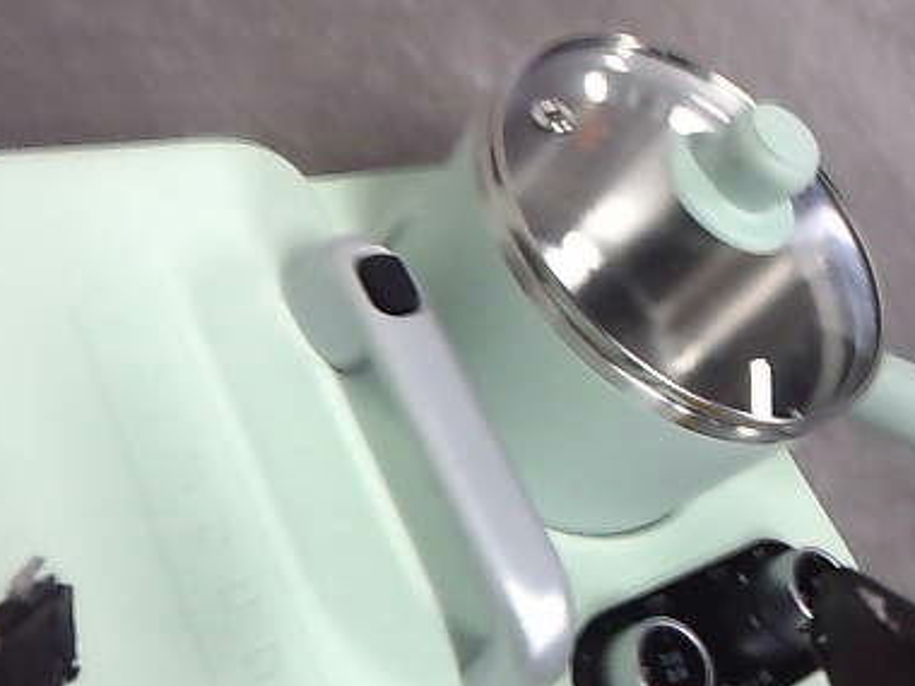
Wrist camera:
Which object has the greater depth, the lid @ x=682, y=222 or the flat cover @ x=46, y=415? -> lid
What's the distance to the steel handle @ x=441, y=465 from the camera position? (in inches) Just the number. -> 11
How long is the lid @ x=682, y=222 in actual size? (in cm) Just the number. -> 15
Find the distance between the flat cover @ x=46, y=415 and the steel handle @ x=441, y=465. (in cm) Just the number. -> 10
